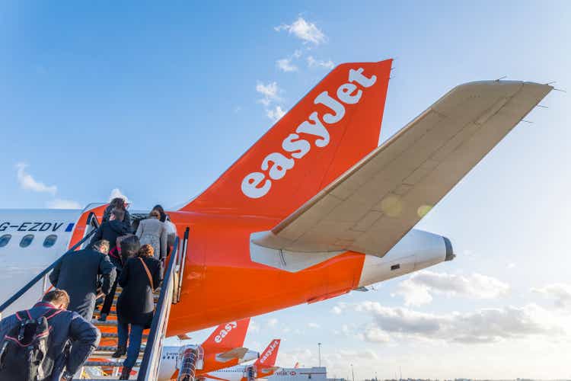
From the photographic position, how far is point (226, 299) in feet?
19.5

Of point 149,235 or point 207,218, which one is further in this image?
point 207,218

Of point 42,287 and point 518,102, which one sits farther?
point 42,287

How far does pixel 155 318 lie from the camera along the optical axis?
374cm

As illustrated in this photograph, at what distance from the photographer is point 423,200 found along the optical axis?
15.6 ft

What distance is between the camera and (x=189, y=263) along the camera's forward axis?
5980mm

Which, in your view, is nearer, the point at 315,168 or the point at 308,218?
the point at 308,218

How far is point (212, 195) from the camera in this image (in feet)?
24.5

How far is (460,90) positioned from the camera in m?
3.72

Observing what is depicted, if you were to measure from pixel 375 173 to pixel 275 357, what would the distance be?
3603cm

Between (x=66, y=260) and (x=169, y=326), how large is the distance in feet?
8.19

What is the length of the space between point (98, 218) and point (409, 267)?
535 cm

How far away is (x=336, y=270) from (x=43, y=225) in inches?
195

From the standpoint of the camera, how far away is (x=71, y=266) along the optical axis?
4207 millimetres

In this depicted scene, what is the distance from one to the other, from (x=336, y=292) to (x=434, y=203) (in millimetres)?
2425

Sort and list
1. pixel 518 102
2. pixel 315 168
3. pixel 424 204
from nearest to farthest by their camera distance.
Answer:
1. pixel 518 102
2. pixel 424 204
3. pixel 315 168

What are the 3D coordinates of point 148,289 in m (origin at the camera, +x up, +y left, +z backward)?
(-1.11, 1.54, -4.48)

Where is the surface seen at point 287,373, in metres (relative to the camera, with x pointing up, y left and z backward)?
(-25.51, -0.27, -55.72)

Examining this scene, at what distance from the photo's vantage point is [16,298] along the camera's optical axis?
4.15 m

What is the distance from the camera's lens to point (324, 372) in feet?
175

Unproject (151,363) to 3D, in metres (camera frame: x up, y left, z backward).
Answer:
(-1.46, 1.13, -3.38)

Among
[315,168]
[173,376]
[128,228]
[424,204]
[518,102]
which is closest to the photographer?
[518,102]

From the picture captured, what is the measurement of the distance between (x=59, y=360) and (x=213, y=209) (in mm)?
4587
